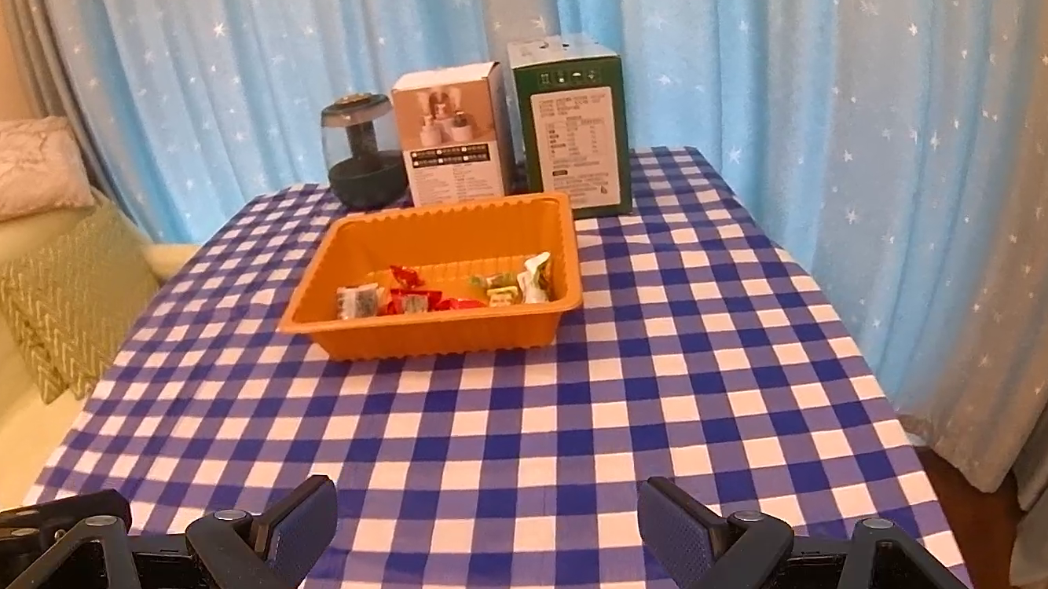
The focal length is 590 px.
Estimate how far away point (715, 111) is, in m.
0.870
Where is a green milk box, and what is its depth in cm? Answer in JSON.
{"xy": [569, 86], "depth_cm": 63.1}
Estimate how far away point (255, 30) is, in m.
1.051
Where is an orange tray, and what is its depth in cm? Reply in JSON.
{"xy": [491, 235], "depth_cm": 65.7}
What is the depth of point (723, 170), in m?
0.963
